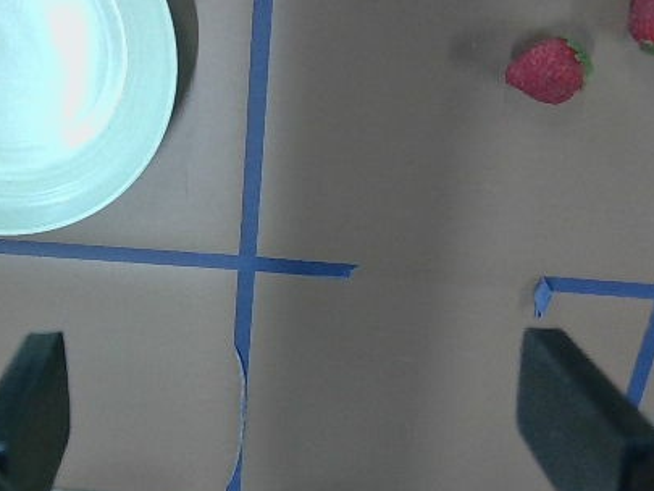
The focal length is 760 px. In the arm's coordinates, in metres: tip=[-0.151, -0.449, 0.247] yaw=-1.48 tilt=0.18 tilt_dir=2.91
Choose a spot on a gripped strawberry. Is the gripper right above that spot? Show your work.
Gripped strawberry: at (549, 71)
Spot straight below the gripper: (295, 66)
Error right in the image ≈ 0.119 m
Error up in the image ≈ 0.004 m
Image right, in the arm's axes = (cos(yaw), sin(yaw)) = (cos(-1.48), sin(-1.48)) = (0.091, -0.996)
Image up, in the arm's axes = (-sin(yaw), cos(yaw)) = (0.996, 0.091)
Move = error right × image right + error up × image up = 0.119 × (0.091, -0.996) + 0.004 × (0.996, 0.091) = (0.015, -0.118) m
Goal = tip + move = (-0.151, -0.449) + (0.015, -0.118) = (-0.136, -0.567) m
Length of the move = √(0.015² + (-0.118)²) = 0.119 m
Lined up (within 0.02 m)? 0.119 ≥ 0.02, so no
